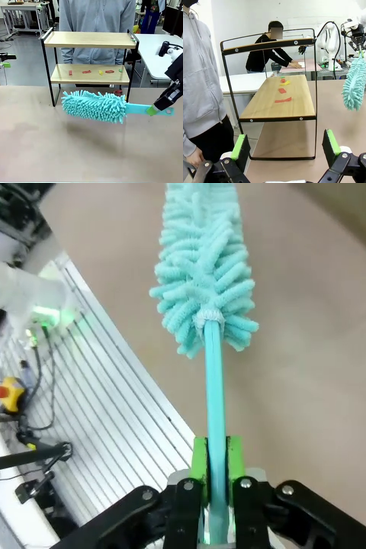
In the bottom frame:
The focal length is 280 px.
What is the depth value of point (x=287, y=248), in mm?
378 mm

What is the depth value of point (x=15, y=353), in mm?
833 mm

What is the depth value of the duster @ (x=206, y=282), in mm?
164 mm

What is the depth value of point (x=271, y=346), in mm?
382 mm

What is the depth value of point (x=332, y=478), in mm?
327 mm

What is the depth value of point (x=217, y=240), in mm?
168 mm

